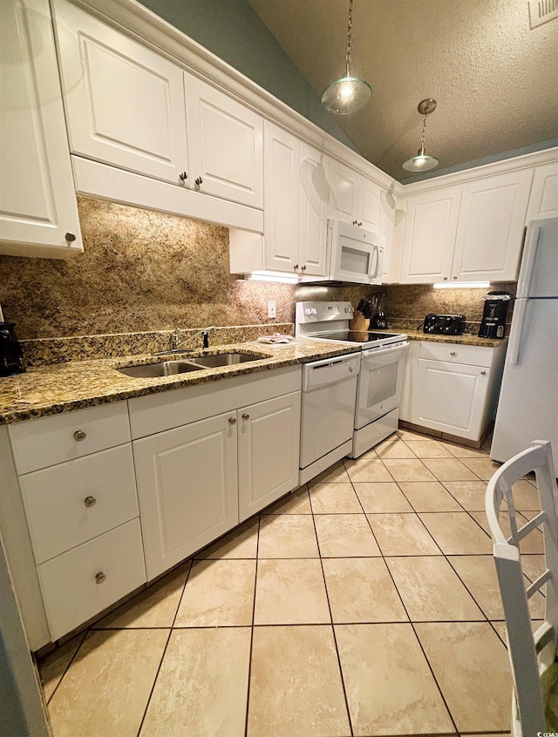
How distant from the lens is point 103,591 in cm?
111

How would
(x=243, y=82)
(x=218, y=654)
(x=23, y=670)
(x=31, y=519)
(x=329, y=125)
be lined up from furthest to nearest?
(x=329, y=125) → (x=243, y=82) → (x=218, y=654) → (x=31, y=519) → (x=23, y=670)

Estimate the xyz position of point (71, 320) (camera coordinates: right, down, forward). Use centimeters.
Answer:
(-103, -24, 142)

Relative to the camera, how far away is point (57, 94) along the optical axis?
40.6 inches

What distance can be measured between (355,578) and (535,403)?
180 cm

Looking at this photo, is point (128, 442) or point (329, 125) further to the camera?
point (329, 125)

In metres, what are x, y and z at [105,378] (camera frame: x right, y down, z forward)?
(-0.72, 0.04, 1.19)

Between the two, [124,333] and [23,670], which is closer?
[23,670]

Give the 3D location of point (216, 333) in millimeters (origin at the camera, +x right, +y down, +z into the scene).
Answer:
(-434, -246, 1999)

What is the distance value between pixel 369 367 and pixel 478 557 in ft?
4.19

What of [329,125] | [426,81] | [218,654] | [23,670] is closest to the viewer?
[23,670]

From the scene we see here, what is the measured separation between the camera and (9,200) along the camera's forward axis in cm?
98

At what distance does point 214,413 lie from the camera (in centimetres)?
133

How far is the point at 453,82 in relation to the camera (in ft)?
6.89

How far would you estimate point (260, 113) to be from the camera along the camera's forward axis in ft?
5.36

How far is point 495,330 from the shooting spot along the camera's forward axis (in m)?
2.50

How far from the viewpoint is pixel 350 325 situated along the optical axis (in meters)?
3.01

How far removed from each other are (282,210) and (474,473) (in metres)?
2.39

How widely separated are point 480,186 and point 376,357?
69.9 inches

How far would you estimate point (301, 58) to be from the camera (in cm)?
212

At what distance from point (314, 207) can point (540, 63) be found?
171 cm

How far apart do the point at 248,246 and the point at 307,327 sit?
36.5 inches

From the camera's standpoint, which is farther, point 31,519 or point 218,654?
point 218,654
